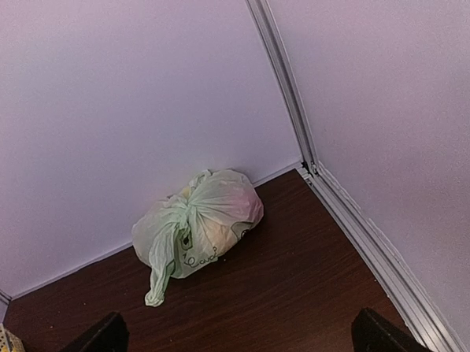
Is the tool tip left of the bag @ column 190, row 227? No.
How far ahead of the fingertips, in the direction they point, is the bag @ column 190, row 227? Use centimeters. About 34.1 cm.
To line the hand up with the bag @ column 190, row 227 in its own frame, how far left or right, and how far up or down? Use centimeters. 8.7 cm left and 16.9 cm down.
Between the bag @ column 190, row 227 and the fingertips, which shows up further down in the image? The fingertips.
